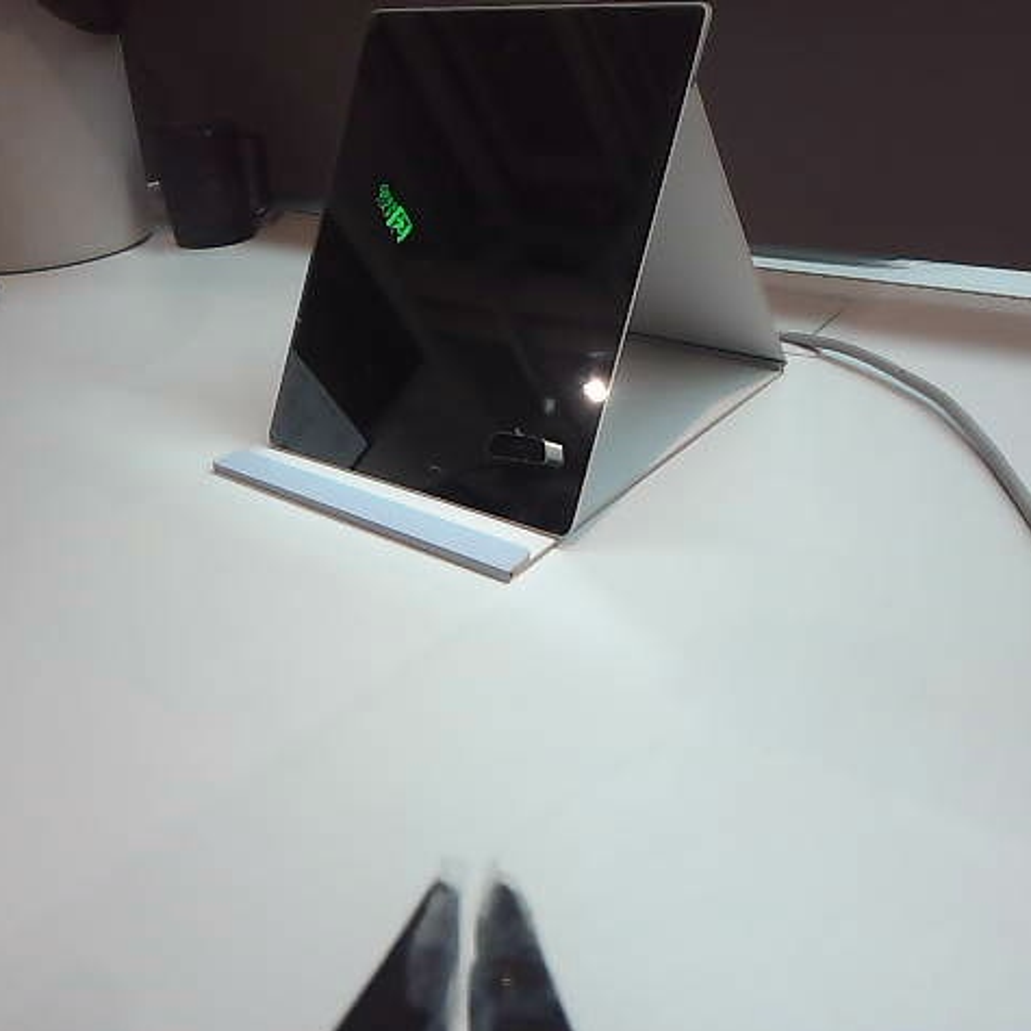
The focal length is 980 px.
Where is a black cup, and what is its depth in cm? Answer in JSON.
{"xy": [213, 179], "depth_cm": 89.0}
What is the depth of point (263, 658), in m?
0.37
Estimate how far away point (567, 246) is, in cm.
43.7
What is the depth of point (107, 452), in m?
0.54
